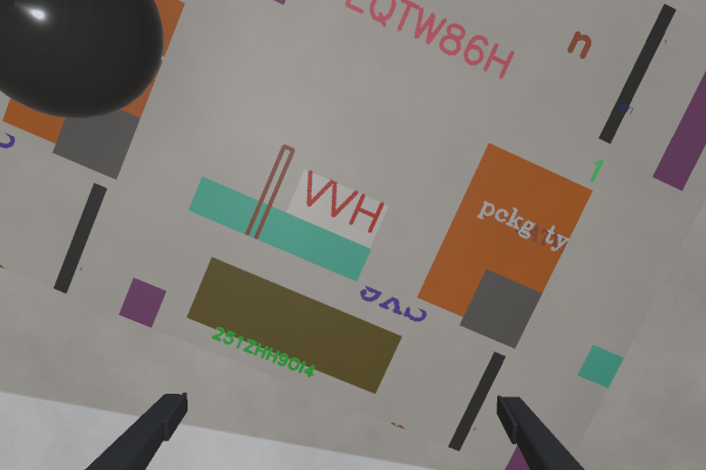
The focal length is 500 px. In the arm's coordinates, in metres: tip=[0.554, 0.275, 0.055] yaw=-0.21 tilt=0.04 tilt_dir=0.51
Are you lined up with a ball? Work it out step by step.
Ball: pixel (68, 26)
Spot straight below the gripper: (342, 296)
Gap right in the picture ≈ -0.099 m
Gap up in the picture ≈ 0.118 m
Picture right, in the arm's axes = (cos(yaw), sin(yaw)) = (cos(-0.21), sin(-0.21)) = (0.978, -0.208)
Picture up, in the arm's axes = (-sin(yaw), cos(yaw)) = (0.208, 0.978)
Move = gap right × picture right + gap up × picture up = -0.099 × (0.978, -0.208) + 0.118 × (0.208, 0.978) = (-0.072, 0.136) m
New position = tip + move = (0.554, 0.275) + (-0.072, 0.136) = (0.482, 0.411) m
Length of the move = √((-0.072)² + 0.136²) = 0.154 m
Lined up (within 0.02 m)? 0.154 ≥ 0.02, so no
